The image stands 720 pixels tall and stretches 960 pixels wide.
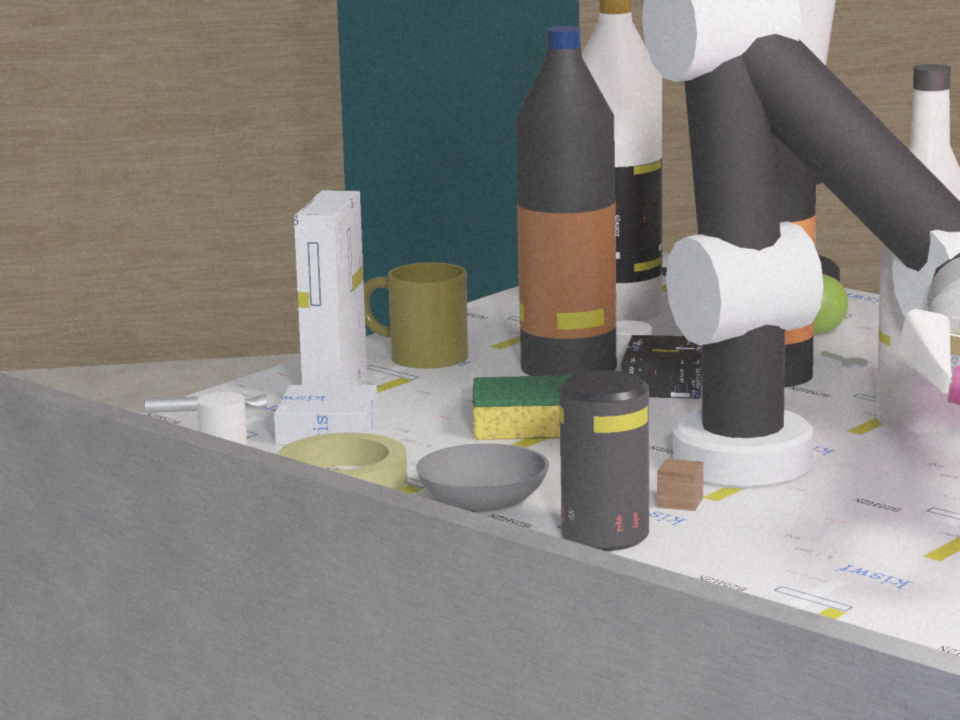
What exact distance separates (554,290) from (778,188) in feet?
0.720

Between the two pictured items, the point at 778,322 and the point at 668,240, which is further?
the point at 668,240

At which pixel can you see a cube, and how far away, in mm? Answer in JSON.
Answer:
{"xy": [680, 484], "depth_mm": 1913}

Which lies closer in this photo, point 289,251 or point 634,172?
point 634,172

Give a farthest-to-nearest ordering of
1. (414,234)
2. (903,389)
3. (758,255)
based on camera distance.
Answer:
(414,234) → (903,389) → (758,255)

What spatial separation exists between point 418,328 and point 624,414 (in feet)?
1.624

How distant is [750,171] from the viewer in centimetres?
192.1

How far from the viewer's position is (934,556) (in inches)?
71.48

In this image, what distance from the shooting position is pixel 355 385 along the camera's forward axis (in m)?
2.148

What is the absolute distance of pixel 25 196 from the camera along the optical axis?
5.295 m

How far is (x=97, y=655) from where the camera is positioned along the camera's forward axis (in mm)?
1707

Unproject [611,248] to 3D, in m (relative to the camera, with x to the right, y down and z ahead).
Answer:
(0.117, -0.100, 2.224)

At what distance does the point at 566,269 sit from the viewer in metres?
2.205

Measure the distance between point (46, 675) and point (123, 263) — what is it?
3.664 metres

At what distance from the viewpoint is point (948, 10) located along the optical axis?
5418mm

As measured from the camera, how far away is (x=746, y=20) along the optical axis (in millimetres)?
1898

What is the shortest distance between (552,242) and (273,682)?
71.6 centimetres

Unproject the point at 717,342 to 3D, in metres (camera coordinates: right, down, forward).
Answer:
(0.187, -0.014, 1.956)
